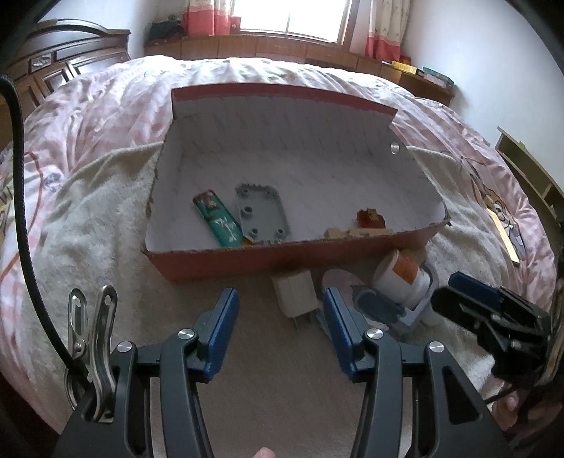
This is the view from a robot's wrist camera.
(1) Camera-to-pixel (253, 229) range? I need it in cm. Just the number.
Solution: 17.8
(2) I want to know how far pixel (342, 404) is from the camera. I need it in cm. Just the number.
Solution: 12.8
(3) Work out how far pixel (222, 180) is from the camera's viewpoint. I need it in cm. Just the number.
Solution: 22.1
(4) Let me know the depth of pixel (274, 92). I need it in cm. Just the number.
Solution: 19.4
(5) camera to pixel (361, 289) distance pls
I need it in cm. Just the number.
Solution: 16.3
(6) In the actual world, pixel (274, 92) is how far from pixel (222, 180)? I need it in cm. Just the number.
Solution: 11.3
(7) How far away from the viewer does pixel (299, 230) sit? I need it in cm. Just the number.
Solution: 20.1
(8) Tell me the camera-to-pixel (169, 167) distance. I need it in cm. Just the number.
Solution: 18.3
